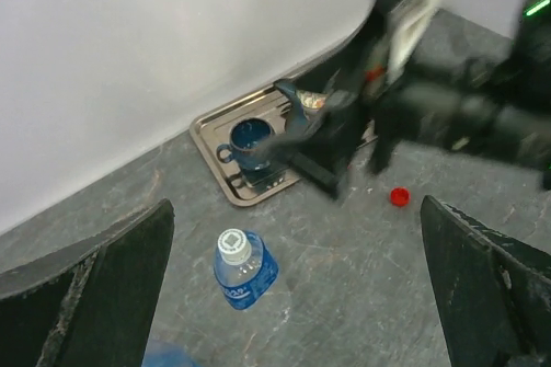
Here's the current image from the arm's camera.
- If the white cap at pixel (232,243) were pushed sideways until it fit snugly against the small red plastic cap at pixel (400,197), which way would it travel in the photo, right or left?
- Right
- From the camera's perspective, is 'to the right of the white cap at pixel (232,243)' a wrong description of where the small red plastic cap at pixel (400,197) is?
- No
